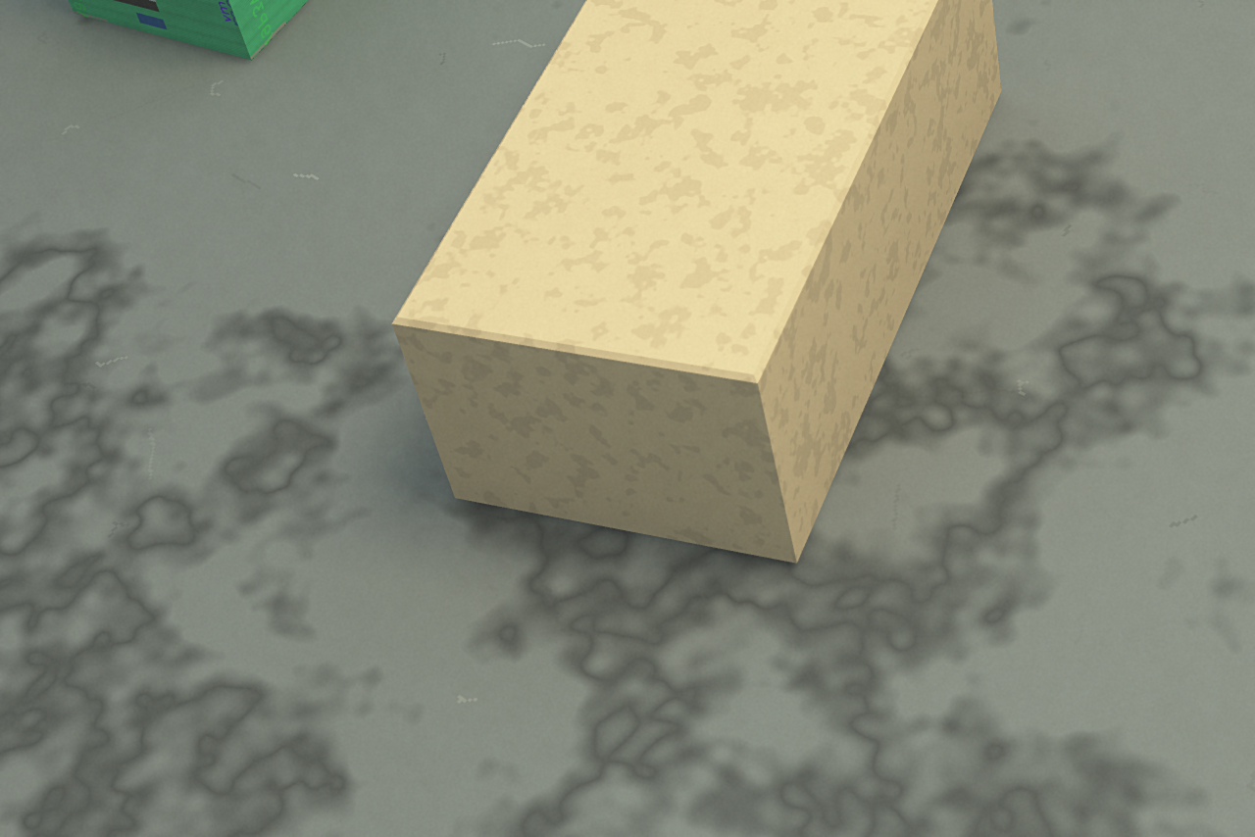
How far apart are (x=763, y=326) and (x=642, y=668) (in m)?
0.055

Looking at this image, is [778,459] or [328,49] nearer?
[778,459]

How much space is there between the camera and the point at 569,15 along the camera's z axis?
484 millimetres

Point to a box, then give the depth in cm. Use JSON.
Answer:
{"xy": [696, 260], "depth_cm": 36.9}

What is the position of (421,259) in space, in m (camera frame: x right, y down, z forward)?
(-0.037, -0.028, 0.444)

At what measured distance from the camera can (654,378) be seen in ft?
1.179

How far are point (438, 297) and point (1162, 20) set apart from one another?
15.5cm

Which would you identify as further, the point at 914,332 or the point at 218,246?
the point at 218,246

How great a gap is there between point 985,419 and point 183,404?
0.451 ft

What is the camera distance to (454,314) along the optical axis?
371mm

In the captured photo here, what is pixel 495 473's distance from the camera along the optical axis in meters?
0.393

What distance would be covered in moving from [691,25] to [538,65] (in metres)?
0.073

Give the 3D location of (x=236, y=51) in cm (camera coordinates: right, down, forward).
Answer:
(-7.7, -7.2, 49.2)

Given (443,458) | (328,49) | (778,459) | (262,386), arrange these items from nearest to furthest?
(778,459) < (443,458) < (262,386) < (328,49)

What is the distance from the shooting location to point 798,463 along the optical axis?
373 millimetres

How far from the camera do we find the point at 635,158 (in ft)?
1.271

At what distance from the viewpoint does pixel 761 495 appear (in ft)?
1.216

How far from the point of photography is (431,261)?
1.247 ft
